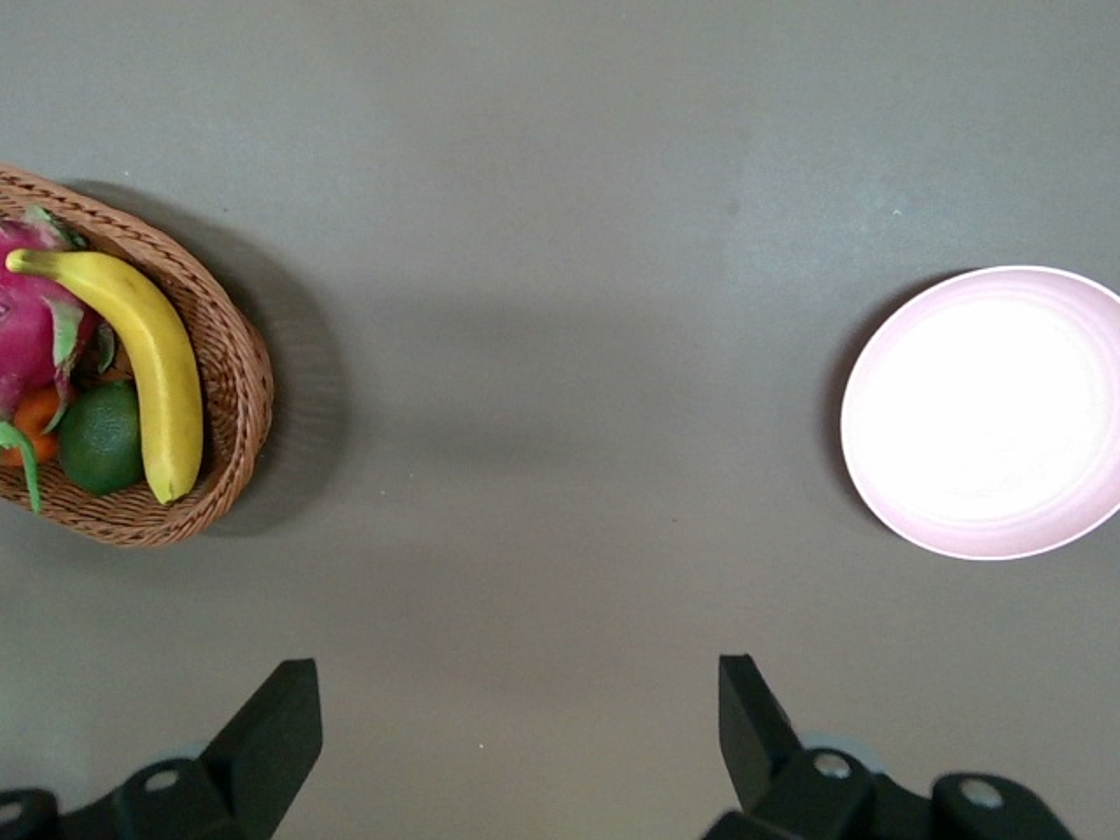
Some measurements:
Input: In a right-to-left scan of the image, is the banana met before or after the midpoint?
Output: after
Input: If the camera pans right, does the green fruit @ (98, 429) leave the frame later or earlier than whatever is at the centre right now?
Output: earlier
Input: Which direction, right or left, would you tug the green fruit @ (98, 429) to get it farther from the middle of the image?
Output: left
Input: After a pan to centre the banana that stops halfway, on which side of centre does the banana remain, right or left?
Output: left
